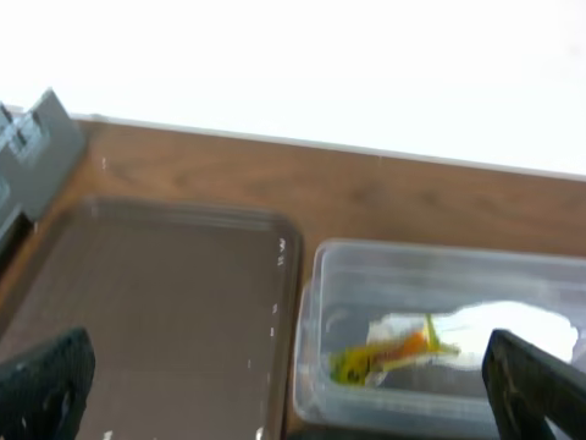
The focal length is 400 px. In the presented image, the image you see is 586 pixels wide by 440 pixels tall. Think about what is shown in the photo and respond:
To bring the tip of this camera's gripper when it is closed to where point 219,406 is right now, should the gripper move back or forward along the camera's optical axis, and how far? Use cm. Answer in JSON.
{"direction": "forward", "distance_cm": 25.8}

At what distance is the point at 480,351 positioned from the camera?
1.189ft

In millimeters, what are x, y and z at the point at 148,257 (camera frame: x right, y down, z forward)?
(-167, 43, 453)

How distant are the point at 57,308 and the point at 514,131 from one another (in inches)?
23.38

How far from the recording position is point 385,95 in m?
0.52

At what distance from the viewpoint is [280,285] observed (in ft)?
1.43

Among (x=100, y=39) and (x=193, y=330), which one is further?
(x=100, y=39)

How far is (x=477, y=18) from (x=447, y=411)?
39.9 cm

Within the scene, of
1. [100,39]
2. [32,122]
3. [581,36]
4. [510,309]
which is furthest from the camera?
[100,39]

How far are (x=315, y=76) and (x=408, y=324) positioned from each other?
0.32 meters

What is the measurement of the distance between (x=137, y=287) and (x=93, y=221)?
0.394ft

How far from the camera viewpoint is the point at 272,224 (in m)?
0.49

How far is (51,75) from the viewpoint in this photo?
0.56 meters

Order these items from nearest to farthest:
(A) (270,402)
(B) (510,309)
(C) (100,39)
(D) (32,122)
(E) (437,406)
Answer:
(E) (437,406) → (A) (270,402) → (B) (510,309) → (D) (32,122) → (C) (100,39)

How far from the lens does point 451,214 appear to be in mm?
516

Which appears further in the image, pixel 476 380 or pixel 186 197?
pixel 186 197

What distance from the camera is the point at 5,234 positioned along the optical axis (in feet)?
1.43

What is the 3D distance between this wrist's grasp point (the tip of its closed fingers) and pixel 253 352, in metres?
0.31

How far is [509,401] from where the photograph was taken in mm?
85

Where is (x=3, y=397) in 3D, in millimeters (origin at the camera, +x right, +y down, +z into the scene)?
(-51, 31, 67)

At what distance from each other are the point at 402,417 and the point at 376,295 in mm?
134

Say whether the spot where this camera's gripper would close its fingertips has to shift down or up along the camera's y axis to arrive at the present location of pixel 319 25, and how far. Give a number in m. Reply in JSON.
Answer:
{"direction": "up", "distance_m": 0.262}

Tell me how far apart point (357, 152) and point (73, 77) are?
1.399 feet

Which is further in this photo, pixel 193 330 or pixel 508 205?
pixel 508 205

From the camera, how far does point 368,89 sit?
51.5 centimetres

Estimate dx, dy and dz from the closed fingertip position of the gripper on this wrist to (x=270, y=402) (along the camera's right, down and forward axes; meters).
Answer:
(-0.018, 0.130, 0.261)

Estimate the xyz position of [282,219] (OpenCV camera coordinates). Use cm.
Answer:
(-1.3, -0.1, 49.7)
